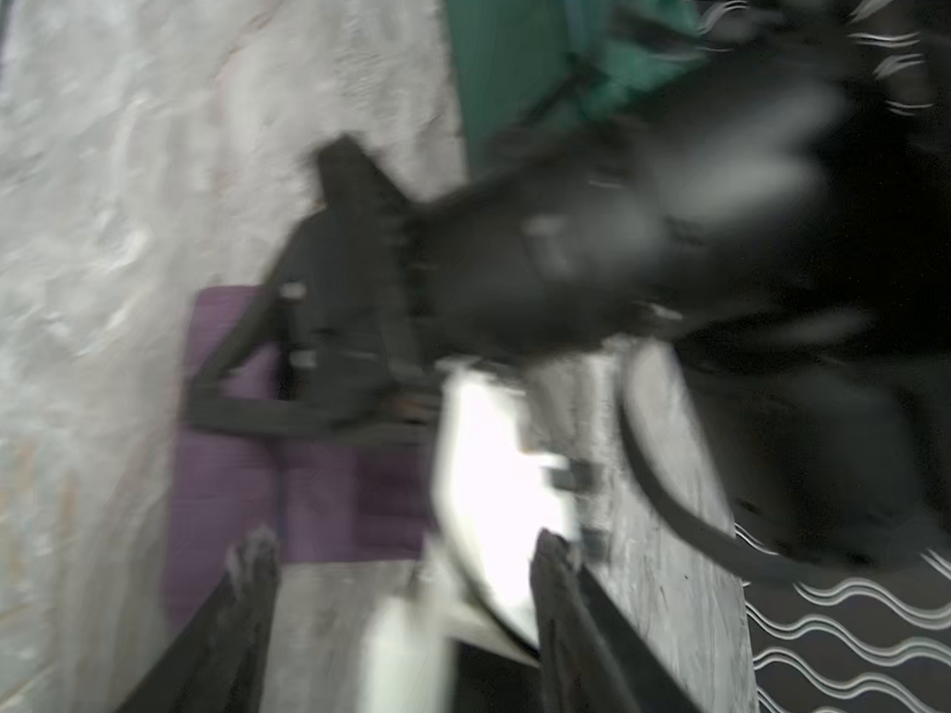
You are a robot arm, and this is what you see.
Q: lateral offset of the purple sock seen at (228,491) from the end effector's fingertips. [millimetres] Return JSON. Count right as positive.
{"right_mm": -62}
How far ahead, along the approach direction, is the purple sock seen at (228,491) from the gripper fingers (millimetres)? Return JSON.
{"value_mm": 68}
